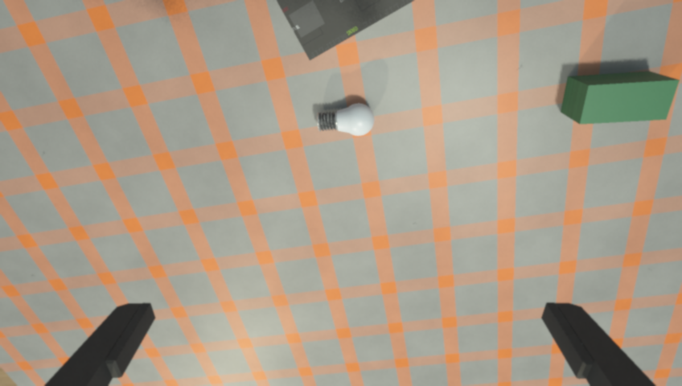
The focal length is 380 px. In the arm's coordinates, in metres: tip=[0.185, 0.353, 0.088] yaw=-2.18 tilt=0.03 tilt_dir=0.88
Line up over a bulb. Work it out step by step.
Bulb: at (347, 120)
Spot straight below the gripper: (354, 111)
Error right in the image ≈ -0.005 m
Error up in the image ≈ -0.006 m
Image right, in the arm's axes = (cos(yaw), sin(yaw)) = (cos(-2.18), sin(-2.18)) = (-0.572, -0.820)
Image up, in the arm's axes = (-sin(yaw), cos(yaw)) = (0.820, -0.572)
Move = error right * image right + error up * image up = -0.005 * (-0.572, -0.820) + (-0.006) * (0.820, -0.572) = (-0.002, 0.008) m
Goal = tip + move = (0.185, 0.353) + (-0.002, 0.008) = (0.183, 0.361) m
Length of the move = sqrt((-0.002)^2 + 0.008^2) = 0.008 m
Lined up to begin with (within 0.02 m)? 0.008 < 0.02, so yes
